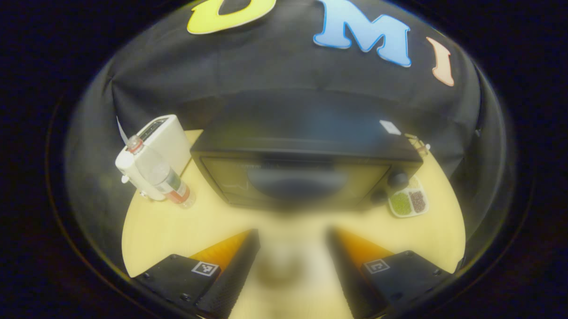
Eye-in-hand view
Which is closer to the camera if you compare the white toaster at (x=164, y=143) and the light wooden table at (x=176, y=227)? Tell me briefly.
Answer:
Pretty sure it's the light wooden table.
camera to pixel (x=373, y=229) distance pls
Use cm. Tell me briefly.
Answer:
Roughly 25.2 cm from the viewpoint.
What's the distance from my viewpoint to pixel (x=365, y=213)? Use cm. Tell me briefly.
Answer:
Estimated at 28.5 cm.
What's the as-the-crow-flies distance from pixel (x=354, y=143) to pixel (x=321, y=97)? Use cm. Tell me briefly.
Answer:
Estimated: 16.3 cm.
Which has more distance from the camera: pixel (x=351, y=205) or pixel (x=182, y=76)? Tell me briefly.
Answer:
Pixel (x=182, y=76) sits farther back.
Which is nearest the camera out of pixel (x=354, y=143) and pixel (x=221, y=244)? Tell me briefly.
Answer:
Looks like pixel (x=221, y=244).
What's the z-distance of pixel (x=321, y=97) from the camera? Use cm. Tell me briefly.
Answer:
27.4 cm, roughly.
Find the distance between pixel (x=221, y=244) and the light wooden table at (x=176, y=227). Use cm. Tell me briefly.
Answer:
I get 27.6 cm.
